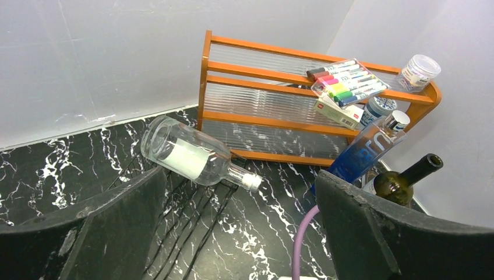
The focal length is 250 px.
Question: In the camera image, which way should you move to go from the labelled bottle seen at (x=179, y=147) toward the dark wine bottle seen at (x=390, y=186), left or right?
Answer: right

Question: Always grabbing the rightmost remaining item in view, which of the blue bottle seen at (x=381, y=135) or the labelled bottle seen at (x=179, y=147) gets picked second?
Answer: the labelled bottle

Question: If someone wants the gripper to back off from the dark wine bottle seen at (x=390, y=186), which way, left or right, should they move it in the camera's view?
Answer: left

